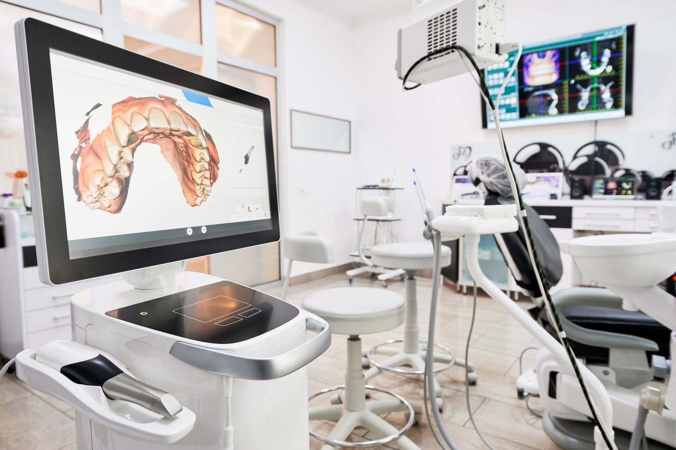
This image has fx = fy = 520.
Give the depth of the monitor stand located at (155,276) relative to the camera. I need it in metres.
1.083
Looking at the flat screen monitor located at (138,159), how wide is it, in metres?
0.539
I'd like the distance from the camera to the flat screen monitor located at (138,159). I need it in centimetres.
97.4
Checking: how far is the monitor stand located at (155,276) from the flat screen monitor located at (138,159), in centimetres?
25.3
